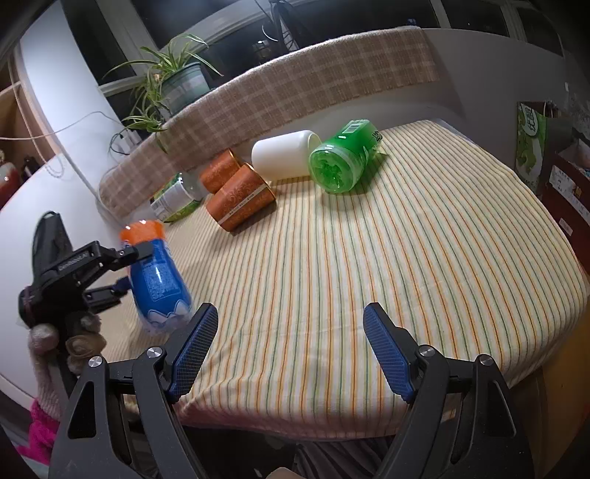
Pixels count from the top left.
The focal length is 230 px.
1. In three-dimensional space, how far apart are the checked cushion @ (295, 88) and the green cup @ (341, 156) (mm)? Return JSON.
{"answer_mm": 232}
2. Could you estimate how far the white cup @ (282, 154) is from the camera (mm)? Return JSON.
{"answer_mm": 308}
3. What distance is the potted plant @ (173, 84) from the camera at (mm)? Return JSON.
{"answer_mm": 412}
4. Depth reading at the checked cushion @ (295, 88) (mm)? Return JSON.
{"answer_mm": 350}
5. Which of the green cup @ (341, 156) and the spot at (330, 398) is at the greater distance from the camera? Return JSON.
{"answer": "green cup @ (341, 156)"}
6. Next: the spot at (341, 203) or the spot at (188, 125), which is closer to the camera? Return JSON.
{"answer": "spot at (341, 203)"}
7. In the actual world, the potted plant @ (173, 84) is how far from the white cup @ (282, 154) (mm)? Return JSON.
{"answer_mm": 411}
